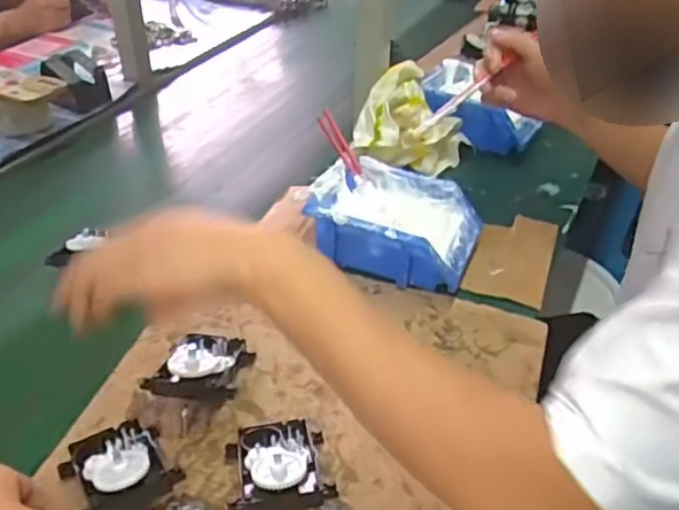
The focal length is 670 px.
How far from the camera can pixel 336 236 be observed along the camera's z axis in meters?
0.756

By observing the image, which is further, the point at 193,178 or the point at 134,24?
the point at 134,24

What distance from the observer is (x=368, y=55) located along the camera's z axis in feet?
3.177

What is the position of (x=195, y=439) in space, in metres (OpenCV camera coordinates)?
(-0.127, 0.162, 0.590)

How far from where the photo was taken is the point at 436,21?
1.780 m

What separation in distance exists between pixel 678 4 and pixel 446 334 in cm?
36.5

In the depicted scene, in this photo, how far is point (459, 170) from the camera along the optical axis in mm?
989

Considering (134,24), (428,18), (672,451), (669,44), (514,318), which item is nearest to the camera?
(672,451)

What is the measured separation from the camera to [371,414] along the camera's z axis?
42.1cm

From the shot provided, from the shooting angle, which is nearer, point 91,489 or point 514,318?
point 91,489

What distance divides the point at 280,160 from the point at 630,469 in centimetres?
71.9

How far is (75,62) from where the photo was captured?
1196 mm

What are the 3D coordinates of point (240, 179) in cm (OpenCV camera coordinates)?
(-14.4, -10.9, 96.9)

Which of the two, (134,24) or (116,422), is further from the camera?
(134,24)

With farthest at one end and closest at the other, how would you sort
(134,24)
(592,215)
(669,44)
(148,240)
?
(592,215) → (134,24) → (669,44) → (148,240)

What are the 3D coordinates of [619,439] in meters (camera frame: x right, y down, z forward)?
(0.155, 0.102, 0.370)

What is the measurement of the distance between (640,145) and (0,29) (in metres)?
1.359

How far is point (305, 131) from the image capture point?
1.017m

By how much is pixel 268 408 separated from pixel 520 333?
27.1 cm

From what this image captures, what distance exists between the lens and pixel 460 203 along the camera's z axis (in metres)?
0.795

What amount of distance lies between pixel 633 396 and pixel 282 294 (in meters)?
0.217

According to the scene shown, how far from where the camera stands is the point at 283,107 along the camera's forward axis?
1070 millimetres
